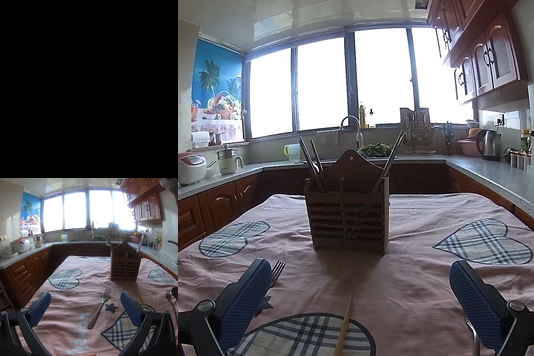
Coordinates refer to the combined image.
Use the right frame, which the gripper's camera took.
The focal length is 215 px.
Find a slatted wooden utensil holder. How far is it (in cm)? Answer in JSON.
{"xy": [348, 217], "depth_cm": 37.3}
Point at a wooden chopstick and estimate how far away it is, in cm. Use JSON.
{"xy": [340, 339], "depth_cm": 19.6}
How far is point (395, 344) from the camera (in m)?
0.185
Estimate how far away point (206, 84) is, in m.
1.521
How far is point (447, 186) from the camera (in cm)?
133.5
